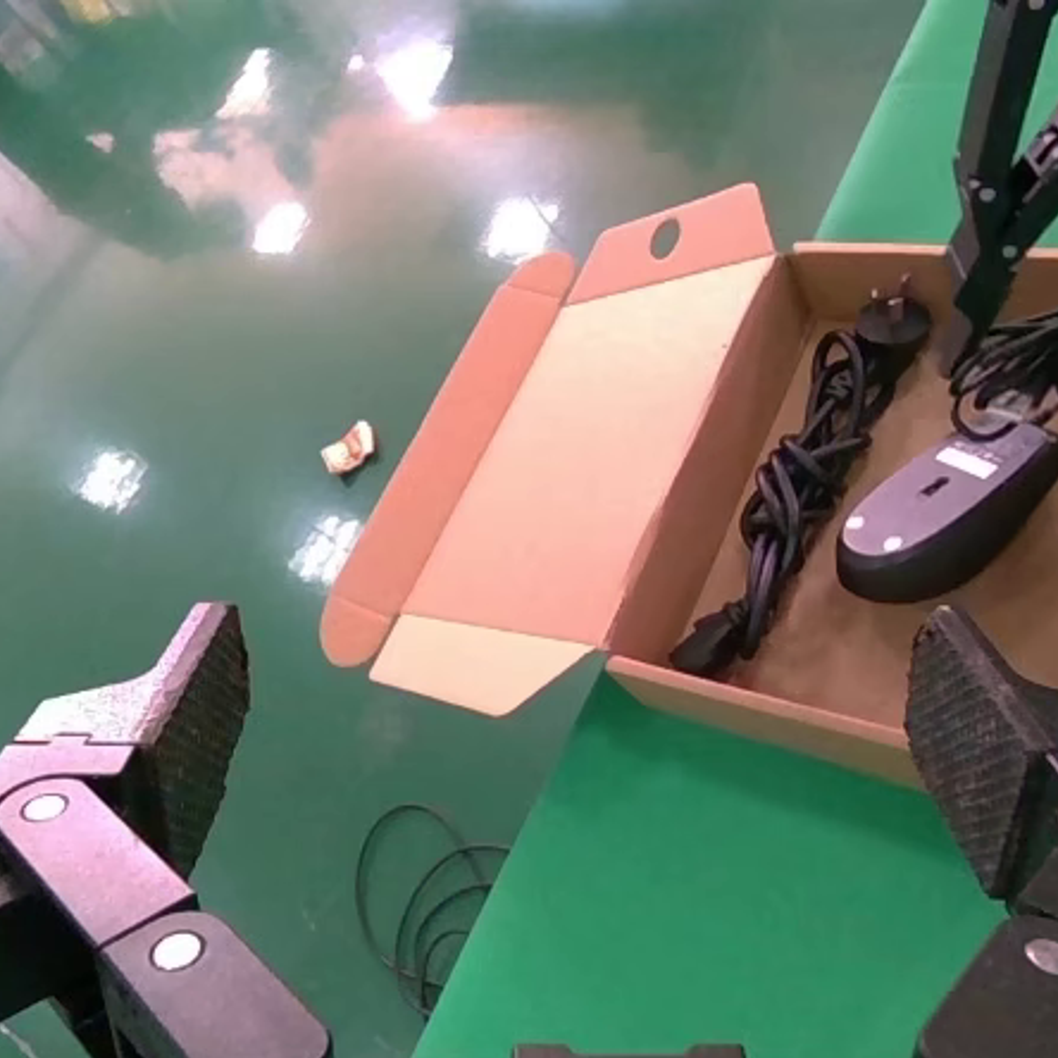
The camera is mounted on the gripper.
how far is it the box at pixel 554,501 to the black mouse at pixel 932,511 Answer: Approximately 19.5 centimeters.
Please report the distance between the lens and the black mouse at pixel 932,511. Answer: Approximately 42.0 centimeters.
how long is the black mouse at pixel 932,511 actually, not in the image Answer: Approximately 10.2 centimeters.
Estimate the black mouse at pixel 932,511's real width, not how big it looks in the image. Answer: Approximately 5.2 centimeters.
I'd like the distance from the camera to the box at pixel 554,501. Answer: Approximately 54.4 centimeters.
